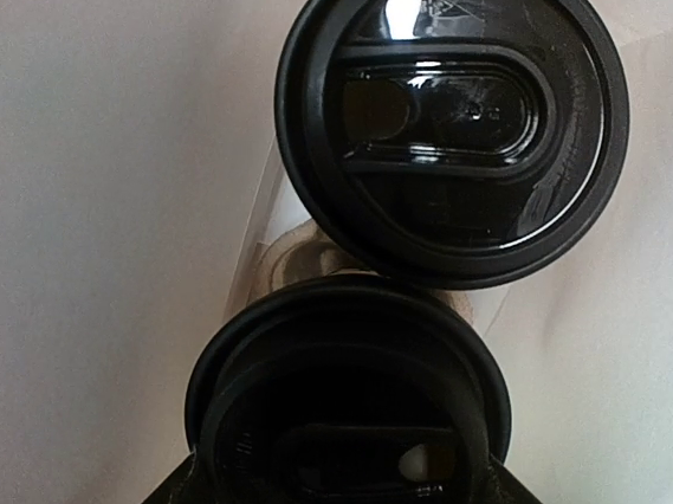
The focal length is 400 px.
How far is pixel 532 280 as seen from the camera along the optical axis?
0.630 feet

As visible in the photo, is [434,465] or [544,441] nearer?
[434,465]

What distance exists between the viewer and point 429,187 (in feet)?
0.33

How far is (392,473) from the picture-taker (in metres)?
0.08

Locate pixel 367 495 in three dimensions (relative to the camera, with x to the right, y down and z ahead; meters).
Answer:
(0.007, 0.055, 0.079)

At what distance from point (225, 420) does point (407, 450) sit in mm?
40

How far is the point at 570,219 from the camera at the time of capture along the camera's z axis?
0.319 feet

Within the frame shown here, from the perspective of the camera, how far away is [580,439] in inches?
6.98

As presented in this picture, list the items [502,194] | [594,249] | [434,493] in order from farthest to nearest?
[594,249] → [502,194] → [434,493]

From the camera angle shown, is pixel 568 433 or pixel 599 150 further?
pixel 568 433

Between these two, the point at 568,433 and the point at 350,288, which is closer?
the point at 350,288

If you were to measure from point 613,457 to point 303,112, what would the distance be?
232 mm

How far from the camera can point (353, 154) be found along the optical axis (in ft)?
0.34

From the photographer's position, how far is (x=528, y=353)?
0.638ft

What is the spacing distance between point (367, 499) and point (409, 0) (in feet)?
0.40

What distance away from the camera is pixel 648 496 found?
0.498ft

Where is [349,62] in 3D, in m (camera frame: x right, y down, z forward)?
(0.003, -0.049, 0.095)

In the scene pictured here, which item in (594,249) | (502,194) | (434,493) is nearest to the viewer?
(434,493)

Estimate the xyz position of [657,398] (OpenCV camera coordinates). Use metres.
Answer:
(0.171, 0.076, 0.155)

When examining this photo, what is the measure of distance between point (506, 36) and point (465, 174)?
3.9 centimetres

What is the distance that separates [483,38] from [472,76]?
0.01 metres

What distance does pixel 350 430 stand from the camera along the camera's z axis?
78mm
